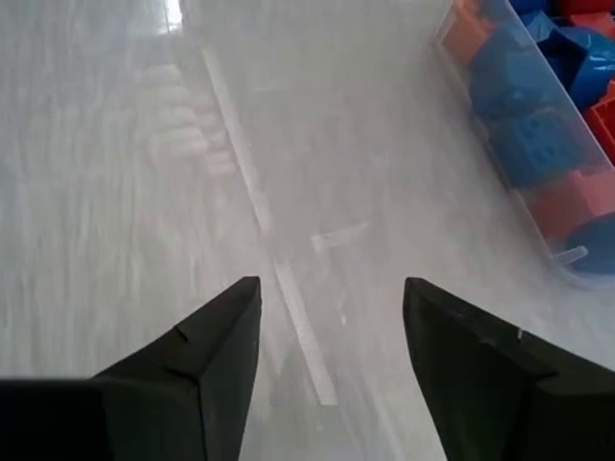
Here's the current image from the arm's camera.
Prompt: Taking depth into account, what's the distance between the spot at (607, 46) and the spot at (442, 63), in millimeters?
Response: Close to 81 mm.

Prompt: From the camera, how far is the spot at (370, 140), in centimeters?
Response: The depth is 22.3 cm.

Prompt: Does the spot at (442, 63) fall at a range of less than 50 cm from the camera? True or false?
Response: true

